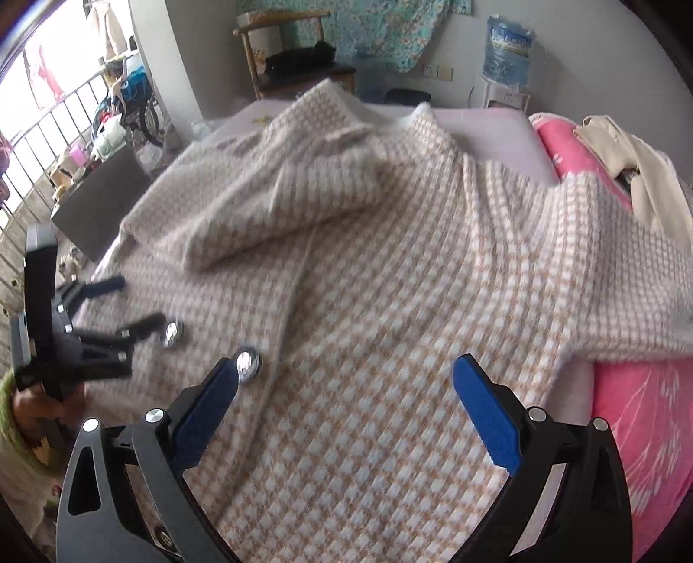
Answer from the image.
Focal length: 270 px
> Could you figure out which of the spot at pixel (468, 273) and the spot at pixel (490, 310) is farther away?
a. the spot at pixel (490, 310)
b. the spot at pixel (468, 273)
b. the spot at pixel (468, 273)
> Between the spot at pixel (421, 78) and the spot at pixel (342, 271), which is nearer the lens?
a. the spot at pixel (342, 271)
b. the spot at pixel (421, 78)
a. the spot at pixel (342, 271)
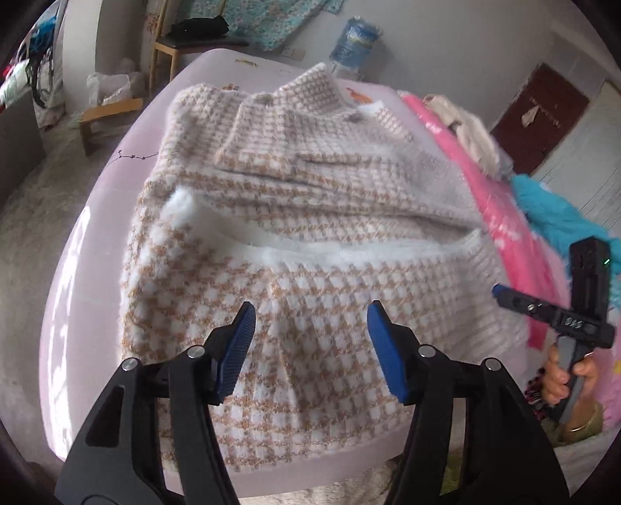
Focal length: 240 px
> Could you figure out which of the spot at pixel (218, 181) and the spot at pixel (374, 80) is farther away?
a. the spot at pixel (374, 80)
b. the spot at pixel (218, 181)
a. the spot at pixel (374, 80)
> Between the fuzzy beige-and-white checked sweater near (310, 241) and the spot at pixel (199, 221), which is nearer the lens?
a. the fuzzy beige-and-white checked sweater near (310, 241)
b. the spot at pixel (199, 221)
b. the spot at pixel (199, 221)
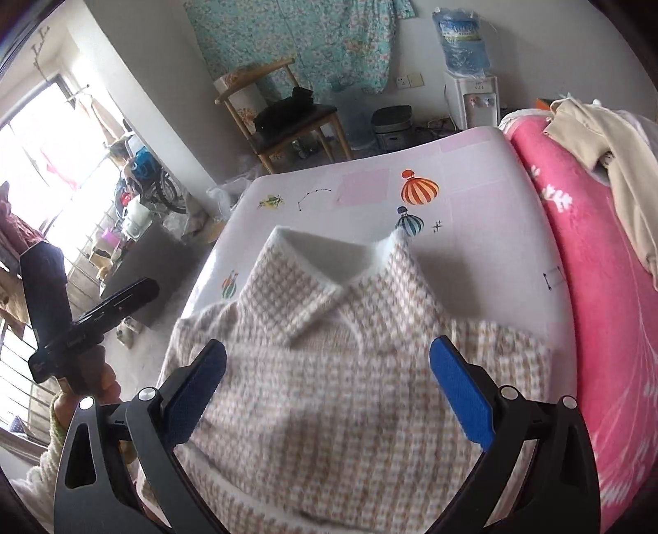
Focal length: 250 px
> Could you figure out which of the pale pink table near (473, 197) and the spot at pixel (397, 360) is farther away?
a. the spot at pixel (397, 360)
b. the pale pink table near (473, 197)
b. the pale pink table near (473, 197)
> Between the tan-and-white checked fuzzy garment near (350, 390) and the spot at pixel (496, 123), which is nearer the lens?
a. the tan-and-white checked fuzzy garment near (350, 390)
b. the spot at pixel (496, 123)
a. the tan-and-white checked fuzzy garment near (350, 390)
